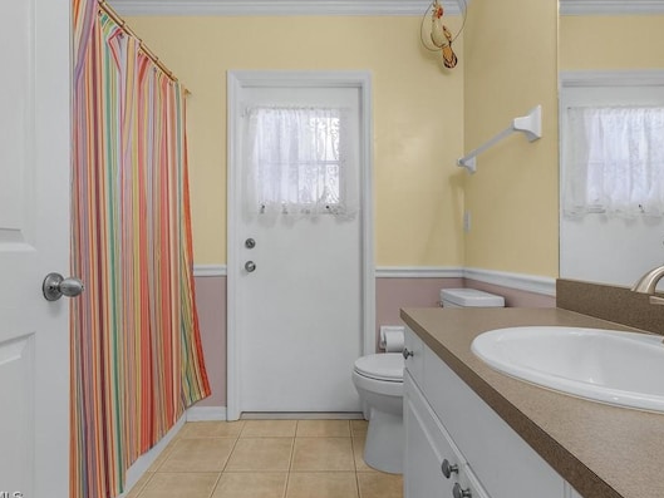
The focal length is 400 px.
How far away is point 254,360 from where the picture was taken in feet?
7.92

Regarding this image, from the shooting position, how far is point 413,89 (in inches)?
91.6

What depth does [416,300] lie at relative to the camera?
234 centimetres

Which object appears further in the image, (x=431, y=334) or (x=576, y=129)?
(x=576, y=129)

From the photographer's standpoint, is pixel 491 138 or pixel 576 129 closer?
pixel 576 129

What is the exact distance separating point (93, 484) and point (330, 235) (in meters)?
1.58

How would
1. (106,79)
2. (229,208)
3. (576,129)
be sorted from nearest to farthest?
1. (576,129)
2. (106,79)
3. (229,208)

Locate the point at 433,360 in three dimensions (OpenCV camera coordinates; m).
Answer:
(0.24, 0.26, 0.93)

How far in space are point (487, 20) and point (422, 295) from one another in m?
1.48

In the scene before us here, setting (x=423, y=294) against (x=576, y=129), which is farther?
(x=423, y=294)

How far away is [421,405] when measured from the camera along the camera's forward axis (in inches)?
41.4

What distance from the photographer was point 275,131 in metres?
2.37

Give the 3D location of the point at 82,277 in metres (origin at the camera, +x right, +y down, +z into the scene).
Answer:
(-0.78, 0.09, 1.26)

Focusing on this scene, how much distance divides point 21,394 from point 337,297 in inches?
68.3

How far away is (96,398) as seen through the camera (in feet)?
4.35

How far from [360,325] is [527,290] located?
1066 mm

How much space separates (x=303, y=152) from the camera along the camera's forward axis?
2354 millimetres

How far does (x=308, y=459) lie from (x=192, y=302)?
1009mm

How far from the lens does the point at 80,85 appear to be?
4.19 feet

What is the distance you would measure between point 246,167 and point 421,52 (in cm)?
123

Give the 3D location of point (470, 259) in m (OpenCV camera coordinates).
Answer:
(0.78, 0.06, 2.23)

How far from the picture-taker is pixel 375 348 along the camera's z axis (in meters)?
2.33

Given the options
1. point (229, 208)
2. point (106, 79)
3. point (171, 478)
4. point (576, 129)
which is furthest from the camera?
point (229, 208)
